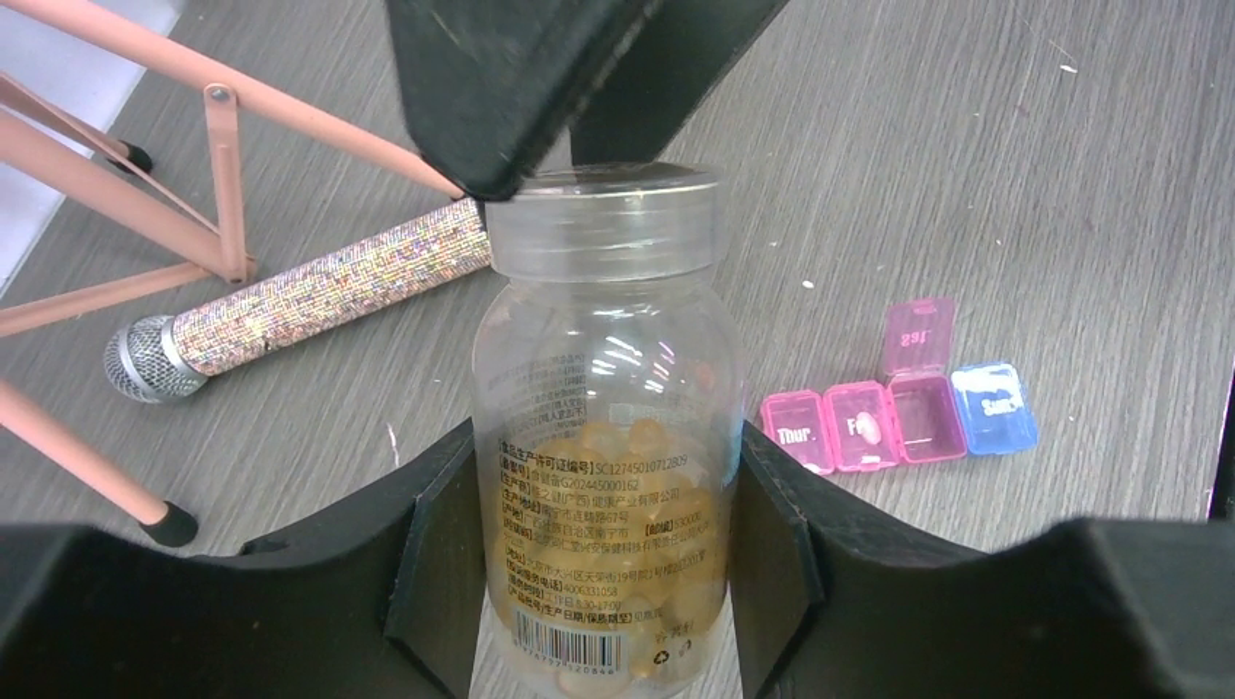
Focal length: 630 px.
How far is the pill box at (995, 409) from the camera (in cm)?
27.7
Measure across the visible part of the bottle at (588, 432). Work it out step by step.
Real span: about 4.5 cm
Opposite edges: (475, 435), (740, 429)
Span in the image = sqrt((740 - 475)^2 + (435 - 429)^2) = 265 px
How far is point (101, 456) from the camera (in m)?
0.30
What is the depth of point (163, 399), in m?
0.36
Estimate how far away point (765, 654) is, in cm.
9.9
